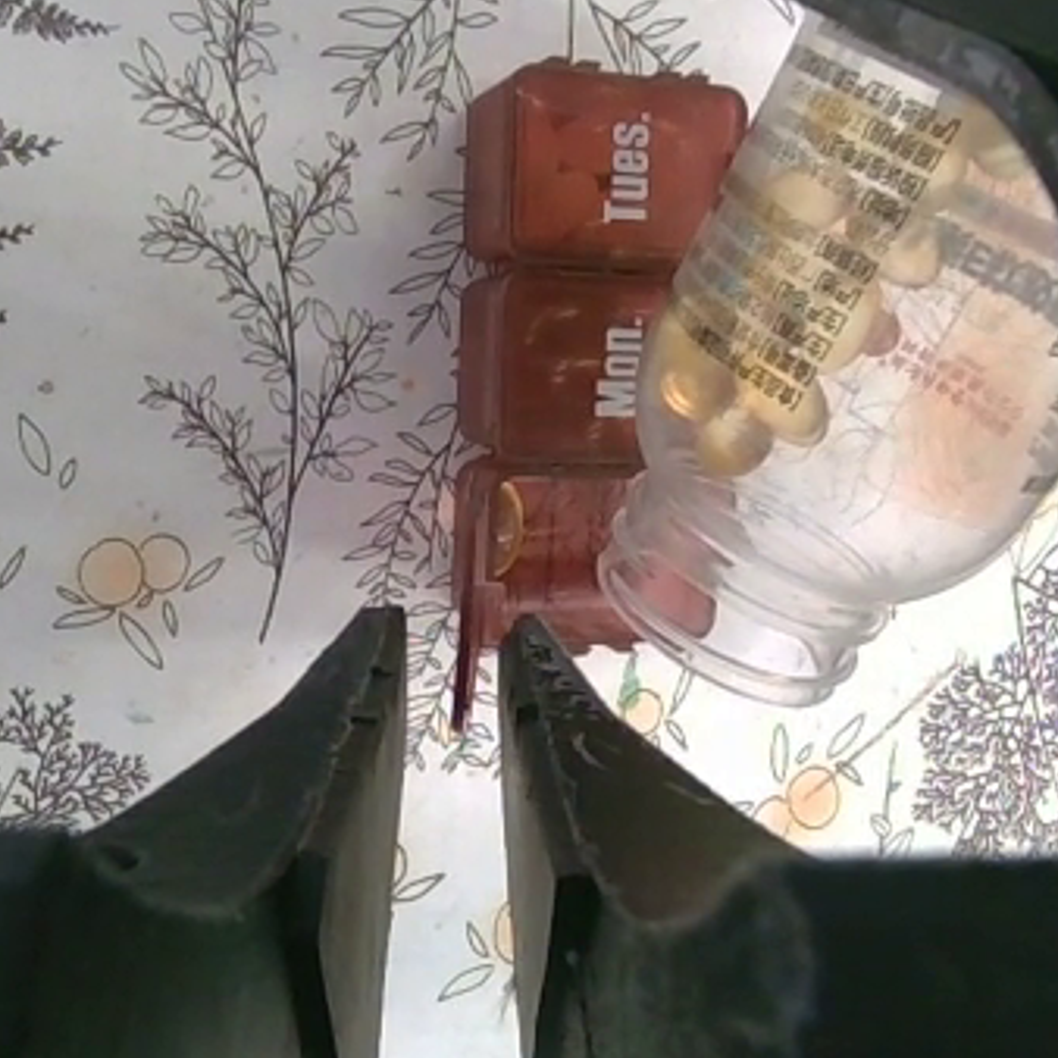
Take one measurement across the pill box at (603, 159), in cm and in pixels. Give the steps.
True size ≈ 2.6 cm
Edges: (596, 266), (610, 72)
Size in pixels = sqrt((610 - 596)^2 + (266 - 72)^2) = 195 px
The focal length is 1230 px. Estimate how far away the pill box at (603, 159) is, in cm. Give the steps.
Distance = focal length * true size / size in pixels = 1230 * 2.6 / 195 = 16.4 cm
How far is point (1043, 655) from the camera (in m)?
0.244
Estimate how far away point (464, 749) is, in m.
0.205
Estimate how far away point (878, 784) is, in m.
0.234
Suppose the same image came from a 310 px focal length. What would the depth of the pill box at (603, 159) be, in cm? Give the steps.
Distance = focal length * true size / size in pixels = 310 * 2.6 / 195 = 4.1 cm
